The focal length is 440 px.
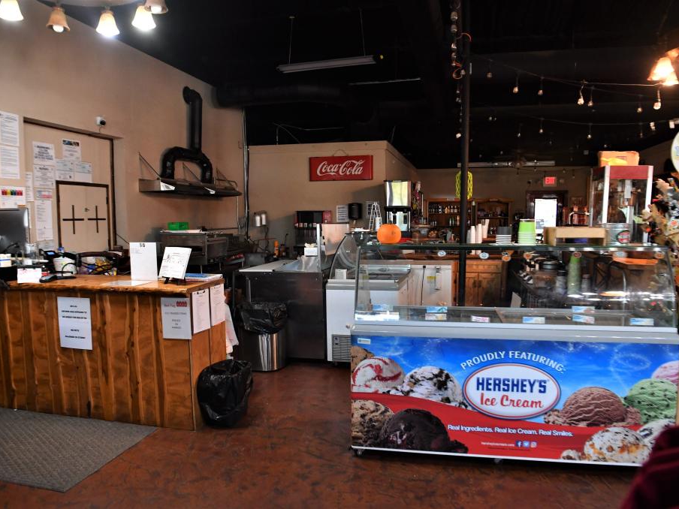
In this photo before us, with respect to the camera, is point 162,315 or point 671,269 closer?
point 671,269

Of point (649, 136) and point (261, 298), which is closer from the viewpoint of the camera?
point (261, 298)

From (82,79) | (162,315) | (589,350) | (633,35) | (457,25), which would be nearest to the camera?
(589,350)

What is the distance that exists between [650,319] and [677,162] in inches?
54.7

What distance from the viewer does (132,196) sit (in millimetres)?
6104

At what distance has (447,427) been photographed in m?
2.75

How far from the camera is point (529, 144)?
11657 mm

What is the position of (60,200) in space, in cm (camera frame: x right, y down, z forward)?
(-322, -63, 514)

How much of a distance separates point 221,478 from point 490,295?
223cm

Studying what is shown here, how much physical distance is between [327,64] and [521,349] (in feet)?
16.0

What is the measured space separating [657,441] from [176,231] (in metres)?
6.19

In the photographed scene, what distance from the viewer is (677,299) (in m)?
2.76

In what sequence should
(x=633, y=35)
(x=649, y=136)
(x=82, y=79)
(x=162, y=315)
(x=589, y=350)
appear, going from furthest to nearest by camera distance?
(x=649, y=136), (x=633, y=35), (x=82, y=79), (x=162, y=315), (x=589, y=350)

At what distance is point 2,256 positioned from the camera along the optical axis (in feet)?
11.8

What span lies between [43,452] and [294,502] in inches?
70.8

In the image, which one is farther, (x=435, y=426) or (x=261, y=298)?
(x=261, y=298)

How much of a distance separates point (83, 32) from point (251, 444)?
5.15 m

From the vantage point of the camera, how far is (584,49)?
6.32m

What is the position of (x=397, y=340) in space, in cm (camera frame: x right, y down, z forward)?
(37, 54, 276)

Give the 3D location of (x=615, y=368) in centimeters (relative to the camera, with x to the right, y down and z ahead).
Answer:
(162, 67, 256)

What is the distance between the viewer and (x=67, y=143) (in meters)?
5.25

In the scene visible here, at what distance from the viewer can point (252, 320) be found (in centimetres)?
445

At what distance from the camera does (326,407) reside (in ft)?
11.9
